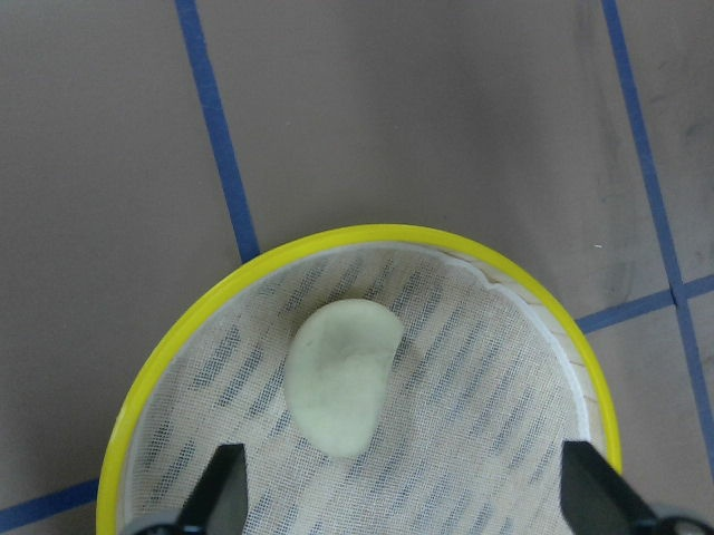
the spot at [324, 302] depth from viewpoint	25 centimeters
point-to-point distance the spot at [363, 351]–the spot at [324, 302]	3 centimeters
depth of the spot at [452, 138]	28 centimeters
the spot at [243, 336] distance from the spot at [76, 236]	9 centimeters
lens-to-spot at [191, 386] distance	24 centimeters
